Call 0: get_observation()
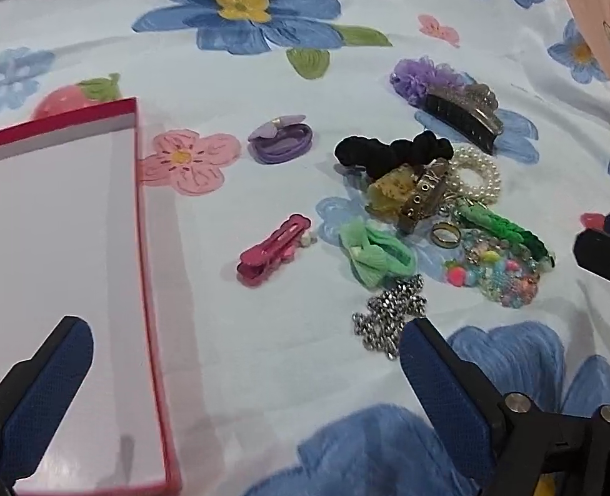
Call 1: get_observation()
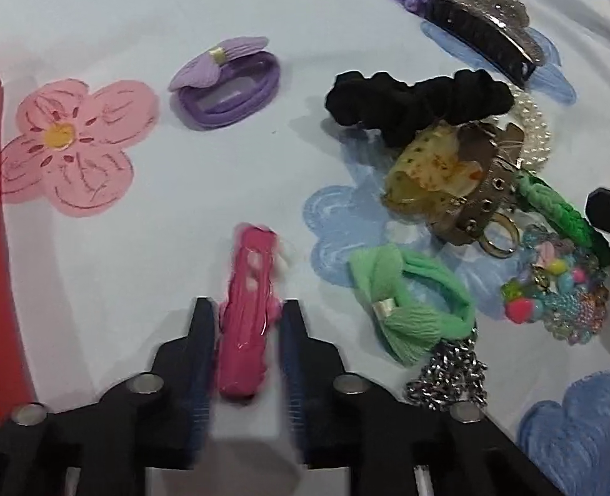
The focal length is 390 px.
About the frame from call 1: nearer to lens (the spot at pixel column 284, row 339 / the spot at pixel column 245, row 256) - The spot at pixel column 284, row 339.
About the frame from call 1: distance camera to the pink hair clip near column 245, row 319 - 4.8 inches.
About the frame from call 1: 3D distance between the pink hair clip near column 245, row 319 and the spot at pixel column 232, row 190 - 2.1 inches.
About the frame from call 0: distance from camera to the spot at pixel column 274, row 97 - 13.0 inches.
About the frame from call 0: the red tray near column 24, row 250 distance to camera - 8.3 inches.
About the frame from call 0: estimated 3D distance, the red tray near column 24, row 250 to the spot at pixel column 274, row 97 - 9.7 inches.
